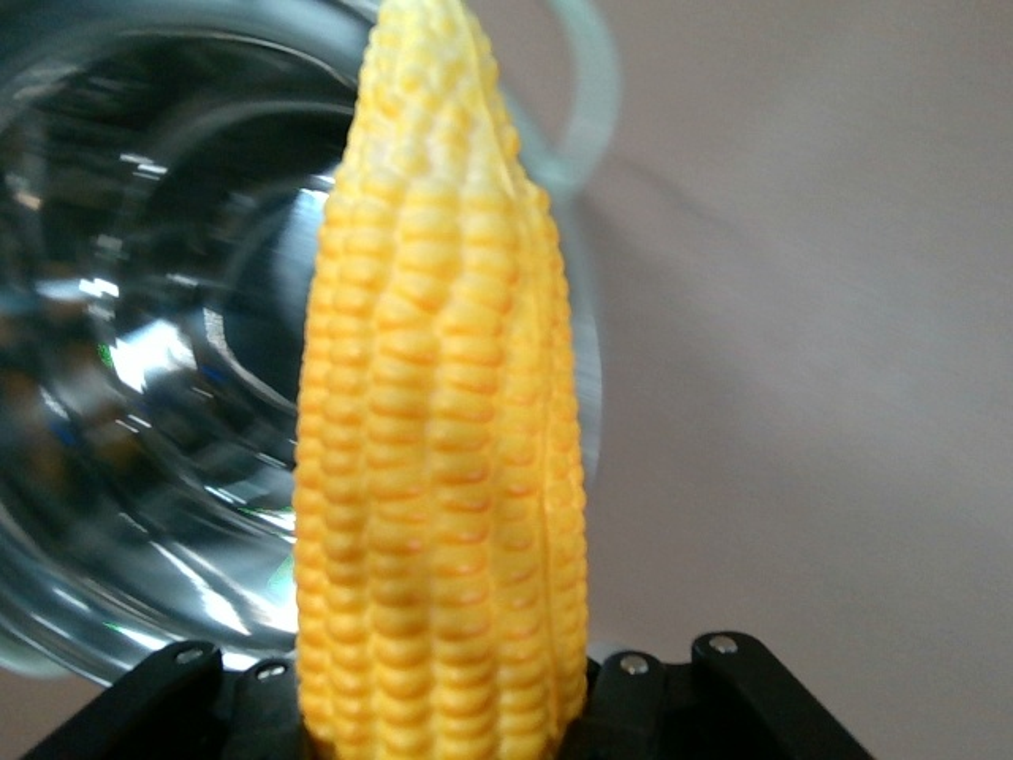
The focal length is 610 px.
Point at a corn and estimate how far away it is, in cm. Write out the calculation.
Position in the image: (440, 554)
Edge pixels: (302, 382), (572, 377)
Span in the image = √((572 − 302)² + (382 − 377)²) = 270 px
True span ≈ 4.0 cm
Depth = focal length × true span ÷ span in the image = 610 × 4.0 ÷ 270 = 9.0 cm
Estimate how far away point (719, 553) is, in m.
0.320
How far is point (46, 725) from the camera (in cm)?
41.1
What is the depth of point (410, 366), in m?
0.081
